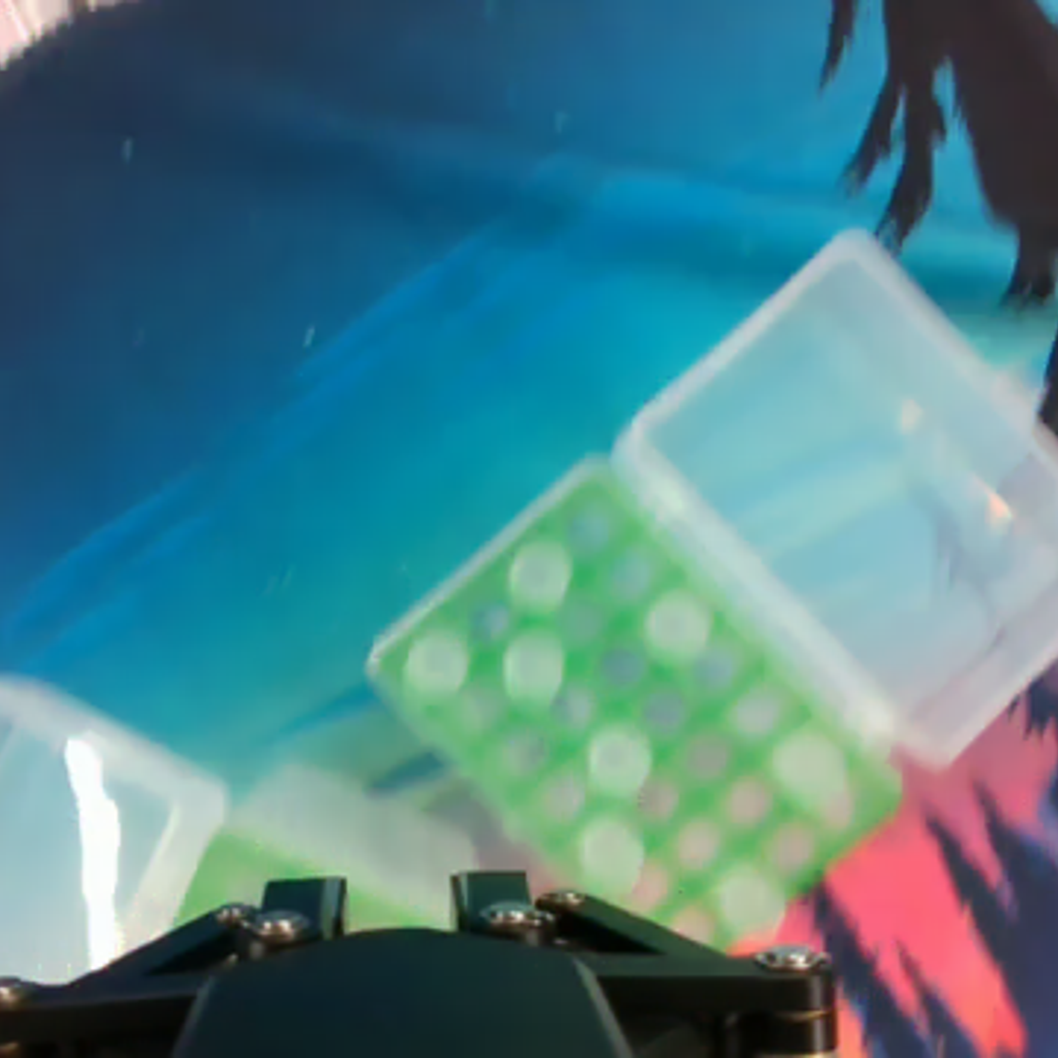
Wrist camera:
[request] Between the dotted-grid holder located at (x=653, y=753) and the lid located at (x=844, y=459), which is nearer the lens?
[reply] dotted-grid holder
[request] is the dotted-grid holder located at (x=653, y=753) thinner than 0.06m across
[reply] no
